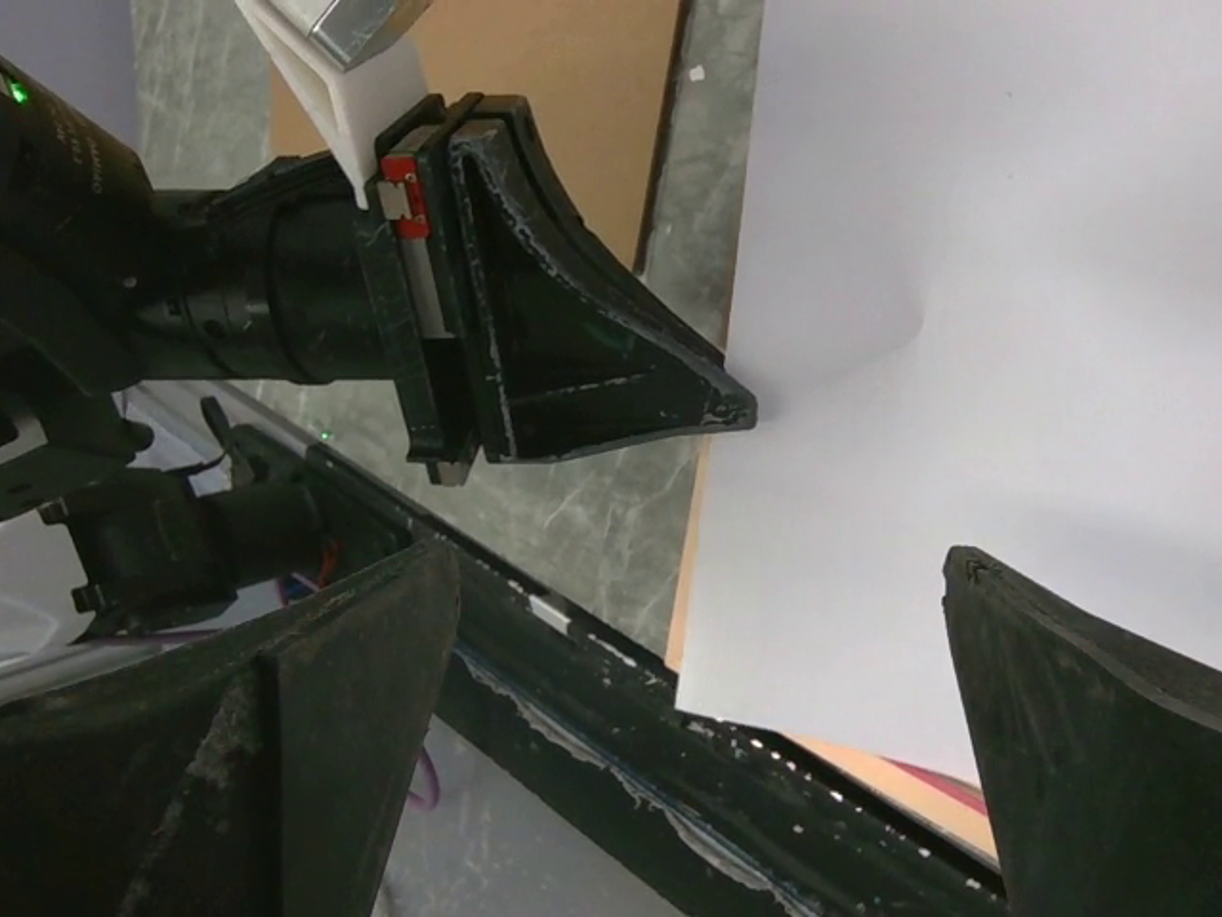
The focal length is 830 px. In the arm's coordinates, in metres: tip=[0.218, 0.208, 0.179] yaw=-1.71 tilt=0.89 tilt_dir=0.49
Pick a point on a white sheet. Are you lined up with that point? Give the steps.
White sheet: at (1127, 316)
Where the gripper would land if lowered straight down: (1006, 433)
Offset right in the picture ≈ 0.035 m
Offset up in the picture ≈ 0.040 m
Picture right, in the arm's axes = (cos(yaw), sin(yaw)) = (cos(-1.71), sin(-1.71)) = (-0.139, -0.990)
Picture up, in the arm's axes = (-sin(yaw), cos(yaw)) = (0.990, -0.139)
Move = offset right × picture right + offset up × picture up = 0.035 × (-0.139, -0.990) + 0.040 × (0.990, -0.139) = (0.035, -0.040) m
Target = tip + move = (0.218, 0.208) + (0.035, -0.040) = (0.253, 0.168) m
Distance to move = √(0.035² + (-0.040)²) = 0.053 m
Lined up (within 0.02 m)? 0.053 ≥ 0.02, so no
